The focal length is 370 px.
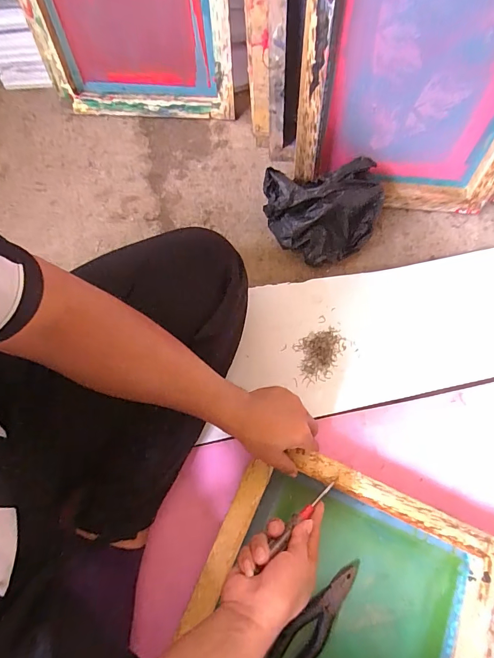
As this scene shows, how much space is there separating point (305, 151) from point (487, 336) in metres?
0.448

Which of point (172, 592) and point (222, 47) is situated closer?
point (172, 592)

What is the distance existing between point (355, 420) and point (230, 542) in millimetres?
244

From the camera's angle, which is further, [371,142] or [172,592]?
[371,142]

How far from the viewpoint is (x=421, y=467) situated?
537 mm

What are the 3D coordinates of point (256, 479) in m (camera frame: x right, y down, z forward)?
(0.019, 0.206, 0.514)

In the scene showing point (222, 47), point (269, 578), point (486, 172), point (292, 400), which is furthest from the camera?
point (222, 47)

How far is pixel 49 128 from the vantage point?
30.96 inches

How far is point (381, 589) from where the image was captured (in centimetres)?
49.0

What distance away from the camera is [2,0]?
66.1 centimetres

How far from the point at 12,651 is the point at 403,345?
0.611 metres

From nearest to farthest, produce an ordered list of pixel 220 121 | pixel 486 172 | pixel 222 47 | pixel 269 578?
pixel 269 578
pixel 486 172
pixel 222 47
pixel 220 121

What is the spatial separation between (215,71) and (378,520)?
0.842 m

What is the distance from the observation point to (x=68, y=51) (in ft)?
2.342

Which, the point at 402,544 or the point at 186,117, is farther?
the point at 186,117

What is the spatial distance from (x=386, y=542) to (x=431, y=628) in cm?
10.8

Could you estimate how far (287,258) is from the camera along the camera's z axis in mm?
673

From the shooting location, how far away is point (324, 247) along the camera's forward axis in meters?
0.624

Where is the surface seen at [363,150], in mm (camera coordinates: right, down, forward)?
(213, -319, 623)

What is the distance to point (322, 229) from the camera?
0.610m

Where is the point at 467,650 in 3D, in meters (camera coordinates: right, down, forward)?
(0.277, 0.398, 0.440)

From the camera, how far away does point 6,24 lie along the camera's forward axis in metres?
0.699

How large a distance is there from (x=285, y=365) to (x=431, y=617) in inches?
15.32
